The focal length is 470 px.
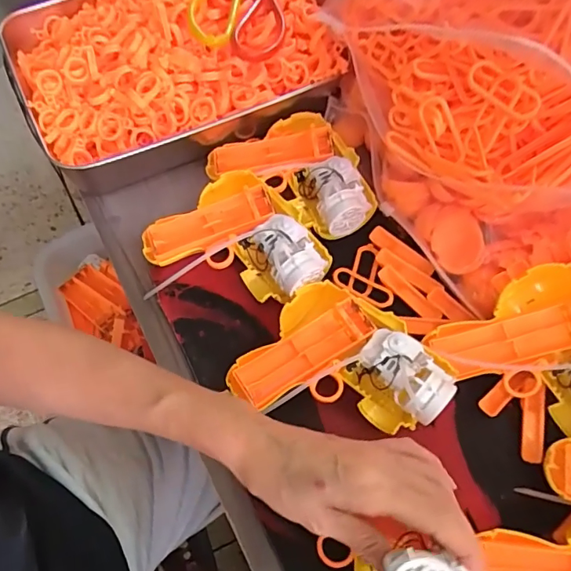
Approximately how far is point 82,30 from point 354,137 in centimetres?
28.4

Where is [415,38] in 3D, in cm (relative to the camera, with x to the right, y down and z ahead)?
(9.8, -19.0, 41.7)

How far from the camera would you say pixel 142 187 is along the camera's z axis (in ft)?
1.531

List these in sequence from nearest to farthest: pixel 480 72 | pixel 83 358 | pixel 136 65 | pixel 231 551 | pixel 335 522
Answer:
pixel 335 522 → pixel 83 358 → pixel 480 72 → pixel 136 65 → pixel 231 551

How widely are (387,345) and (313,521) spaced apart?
0.465 ft

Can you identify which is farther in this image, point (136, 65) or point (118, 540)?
point (136, 65)

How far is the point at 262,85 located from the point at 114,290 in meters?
0.349

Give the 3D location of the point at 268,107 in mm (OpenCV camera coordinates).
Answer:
(-19, -162, 467)

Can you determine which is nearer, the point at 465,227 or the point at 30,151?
the point at 465,227

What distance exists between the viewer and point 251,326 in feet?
1.308

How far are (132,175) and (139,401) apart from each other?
264mm

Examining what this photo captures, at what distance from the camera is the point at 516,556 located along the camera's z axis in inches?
11.93

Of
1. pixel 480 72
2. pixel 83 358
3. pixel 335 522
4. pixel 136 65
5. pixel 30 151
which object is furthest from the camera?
pixel 30 151

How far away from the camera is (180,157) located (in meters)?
0.481

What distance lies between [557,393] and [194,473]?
32.7 cm

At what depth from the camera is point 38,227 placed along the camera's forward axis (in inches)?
50.04

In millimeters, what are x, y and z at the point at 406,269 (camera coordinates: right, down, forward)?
(104, -11, 439)

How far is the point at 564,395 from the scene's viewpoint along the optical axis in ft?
1.220

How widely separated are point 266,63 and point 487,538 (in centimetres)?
43.4

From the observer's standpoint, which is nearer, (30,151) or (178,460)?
(178,460)

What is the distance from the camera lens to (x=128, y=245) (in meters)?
0.432

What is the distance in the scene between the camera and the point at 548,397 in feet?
1.212

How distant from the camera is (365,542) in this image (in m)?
0.265
